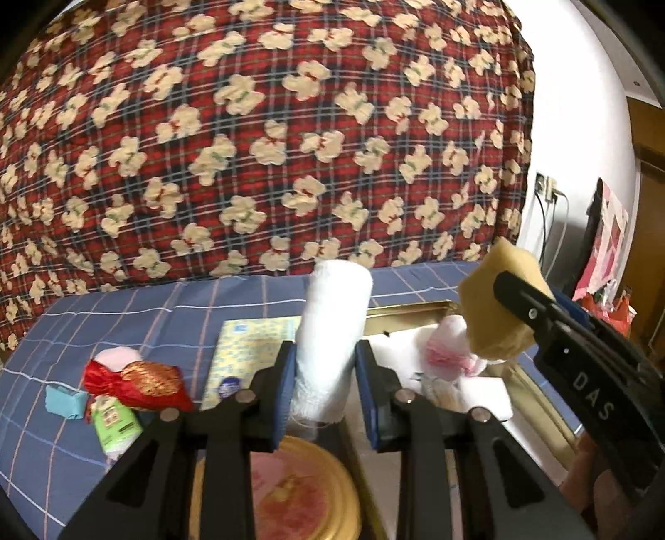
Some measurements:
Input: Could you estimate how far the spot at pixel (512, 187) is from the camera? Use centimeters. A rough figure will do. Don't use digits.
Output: Fifty centimetres.
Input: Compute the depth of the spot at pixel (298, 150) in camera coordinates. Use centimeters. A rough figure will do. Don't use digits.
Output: Thirty-seven centimetres.
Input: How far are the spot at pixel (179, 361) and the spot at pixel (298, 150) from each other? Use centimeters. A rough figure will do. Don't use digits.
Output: Thirty-six centimetres.
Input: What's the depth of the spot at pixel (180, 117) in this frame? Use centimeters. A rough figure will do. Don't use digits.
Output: Twenty-eight centimetres.
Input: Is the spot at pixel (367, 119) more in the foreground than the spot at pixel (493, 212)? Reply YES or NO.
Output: YES.
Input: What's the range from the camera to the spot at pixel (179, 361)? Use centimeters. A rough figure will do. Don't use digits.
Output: Twenty-seven centimetres.
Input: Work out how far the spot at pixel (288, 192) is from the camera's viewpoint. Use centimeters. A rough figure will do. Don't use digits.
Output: Forty-one centimetres.
